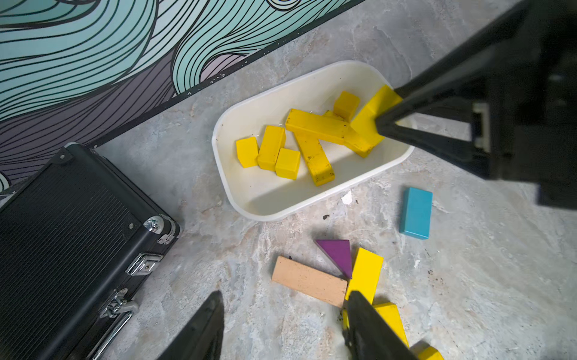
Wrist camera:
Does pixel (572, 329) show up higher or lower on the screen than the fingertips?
lower
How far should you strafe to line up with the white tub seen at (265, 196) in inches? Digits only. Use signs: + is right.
-1.1
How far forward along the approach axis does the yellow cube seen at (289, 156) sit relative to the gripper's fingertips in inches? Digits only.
8.2
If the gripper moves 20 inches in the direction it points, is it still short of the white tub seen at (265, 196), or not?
no
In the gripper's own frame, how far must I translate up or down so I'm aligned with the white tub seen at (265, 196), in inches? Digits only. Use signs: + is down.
2.5
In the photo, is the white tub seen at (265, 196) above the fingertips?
yes
